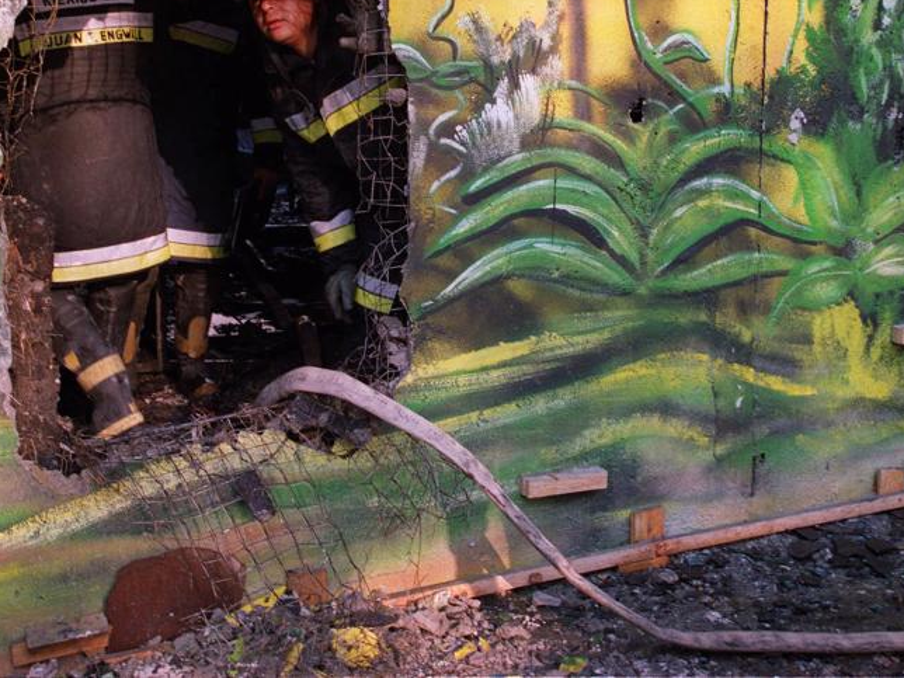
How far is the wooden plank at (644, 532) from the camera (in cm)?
489.5
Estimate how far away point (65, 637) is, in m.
3.940
